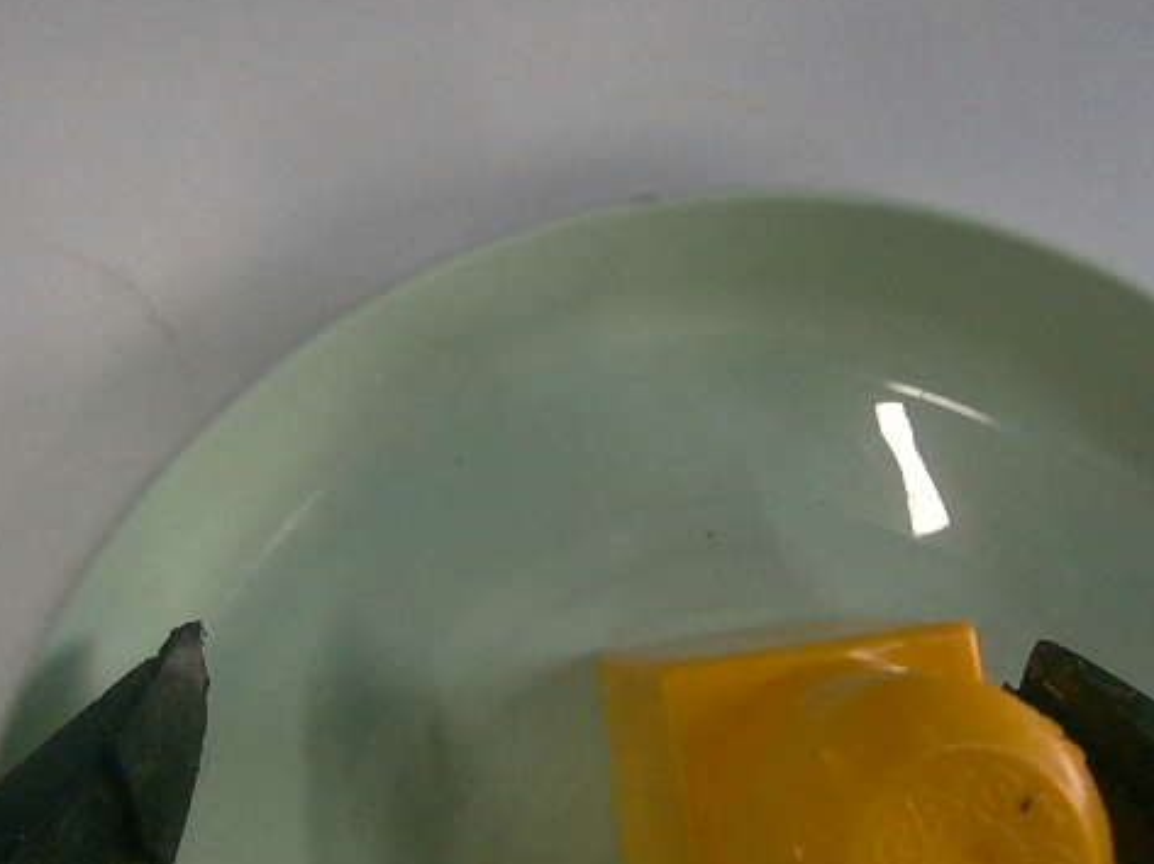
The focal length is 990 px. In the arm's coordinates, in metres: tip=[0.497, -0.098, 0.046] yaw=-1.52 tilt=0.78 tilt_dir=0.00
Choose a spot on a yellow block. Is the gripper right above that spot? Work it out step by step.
Yellow block: at (860, 843)
Going straight down, the gripper lands at: (590, 696)
Offset right in the picture ≈ 0.012 m
Offset up in the picture ≈ -0.011 m
Picture right, in the arm's axes = (cos(yaw), sin(yaw)) = (cos(-1.52), sin(-1.52)) = (0.051, -0.999)
Picture up, in the arm's axes = (-sin(yaw), cos(yaw)) = (0.999, 0.051)
Move = offset right × picture right + offset up × picture up = 0.012 × (0.051, -0.999) + (-0.011) × (0.999, 0.051) = (-0.010, -0.013) m
Target = tip + move = (0.497, -0.098) + (-0.010, -0.013) = (0.487, -0.111) m
Length of the move = √((-0.010)² + (-0.013)²) = 0.016 m
Lined up (within 0.02 m)? 0.016 < 0.02, so yes
